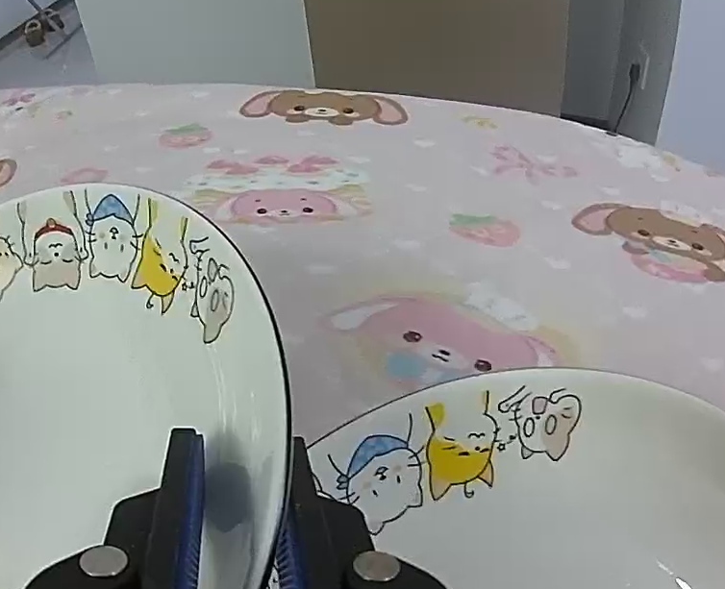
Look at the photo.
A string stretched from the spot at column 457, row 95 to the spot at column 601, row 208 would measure 952mm.
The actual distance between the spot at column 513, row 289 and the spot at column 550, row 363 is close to 38mm.
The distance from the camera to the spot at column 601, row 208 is 272mm.
